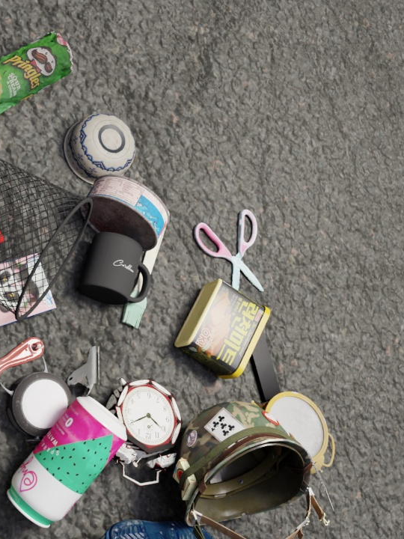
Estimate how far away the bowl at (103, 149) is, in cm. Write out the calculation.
Opposite edges: (62, 147), (135, 147)
Physical size across the line of sight ≈ 11.6 cm
Size in pixels = 135 − 62 = 73 px
Focal length ≈ 690 px
Depth = focal length × physical size ÷ size in pixels = 690 × 11.6 ÷ 73 = 109.6 cm
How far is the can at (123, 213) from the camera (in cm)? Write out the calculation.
Opposite edges: (88, 194), (165, 226)
Physical size across the line of sight ≈ 12.7 cm
Size in pixels = √((165 − 88)² + (226 − 194)²) = 83 px
Depth = focal length × physical size ÷ size in pixels = 690 × 12.7 ÷ 83 = 105.6 cm
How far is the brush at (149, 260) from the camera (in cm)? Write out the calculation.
Opposite edges: (151, 202), (135, 329)
Physical size across the line of sight ≈ 20.8 cm
Size in pixels = √((151 − 135)² + (329 − 202)²) = 128 px
Depth = focal length × physical size ÷ size in pixels = 690 × 20.8 ÷ 128 = 112.1 cm
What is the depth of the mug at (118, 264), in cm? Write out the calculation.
Opposite edges: (114, 232), (114, 305)
Physical size across the line of sight ≈ 11.1 cm
Size in pixels = 305 − 232 = 73 px
Depth = focal length × physical size ÷ size in pixels = 690 × 11.1 ÷ 73 = 104.9 cm
